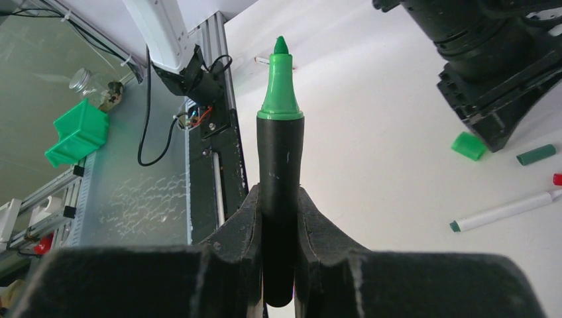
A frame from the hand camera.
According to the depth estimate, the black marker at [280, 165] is 9.4 cm from the camera.
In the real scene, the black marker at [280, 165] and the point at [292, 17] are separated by 59.4 cm, point to point.
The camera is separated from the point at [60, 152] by 76.1 cm.
